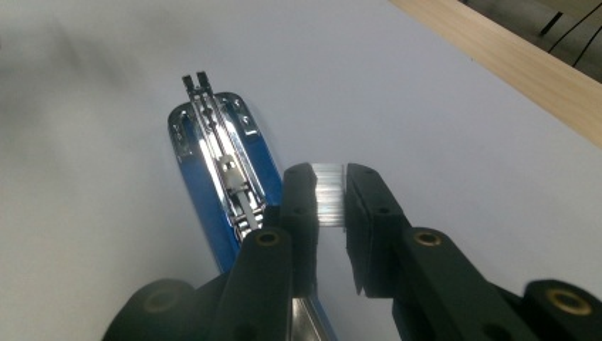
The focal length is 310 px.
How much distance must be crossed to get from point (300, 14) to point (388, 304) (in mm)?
272

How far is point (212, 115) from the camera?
0.188 metres

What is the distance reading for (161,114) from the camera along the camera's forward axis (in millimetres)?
233

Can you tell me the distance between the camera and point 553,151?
212 mm

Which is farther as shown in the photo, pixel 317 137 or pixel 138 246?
pixel 317 137

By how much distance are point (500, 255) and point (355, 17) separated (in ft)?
0.801

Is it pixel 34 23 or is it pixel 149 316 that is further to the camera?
pixel 34 23

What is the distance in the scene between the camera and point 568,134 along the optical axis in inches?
8.67

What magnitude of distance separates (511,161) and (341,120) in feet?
0.391

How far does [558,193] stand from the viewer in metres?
0.194

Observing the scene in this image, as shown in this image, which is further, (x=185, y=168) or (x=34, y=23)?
(x=34, y=23)

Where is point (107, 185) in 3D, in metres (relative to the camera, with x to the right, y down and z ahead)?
(-0.125, 0.010, 0.199)

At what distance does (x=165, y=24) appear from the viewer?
29.9 centimetres

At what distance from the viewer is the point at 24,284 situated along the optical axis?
0.540 feet

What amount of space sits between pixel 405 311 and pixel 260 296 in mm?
35

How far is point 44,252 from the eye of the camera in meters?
0.174

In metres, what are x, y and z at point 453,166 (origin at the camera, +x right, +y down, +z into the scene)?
(0.102, -0.002, 0.206)
